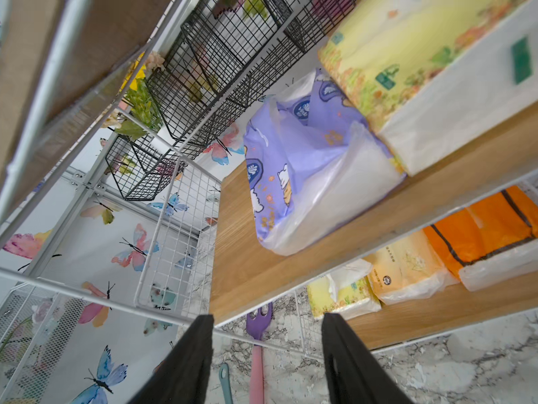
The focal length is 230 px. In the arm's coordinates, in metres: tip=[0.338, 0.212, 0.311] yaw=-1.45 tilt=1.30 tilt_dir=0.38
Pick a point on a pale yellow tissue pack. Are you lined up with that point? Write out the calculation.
Pale yellow tissue pack: pixel (357, 302)
Where the gripper would land if it went straight down: (443, 388)
Error right in the image ≈ -0.050 m
Error up in the image ≈ 0.087 m
Image right, in the arm's axes = (cos(yaw), sin(yaw)) = (cos(-1.45), sin(-1.45)) = (0.121, -0.993)
Image up, in the arm's axes = (-sin(yaw), cos(yaw)) = (0.993, 0.121)
Move = error right * image right + error up * image up = -0.050 * (0.121, -0.993) + 0.087 * (0.993, 0.121) = (0.080, 0.060) m
New position = tip + move = (0.338, 0.212) + (0.080, 0.060) = (0.418, 0.272) m
Distance to move = sqrt(0.080^2 + 0.060^2) = 0.100 m
Lined up (within 0.02 m)? 0.100 >= 0.02, so no
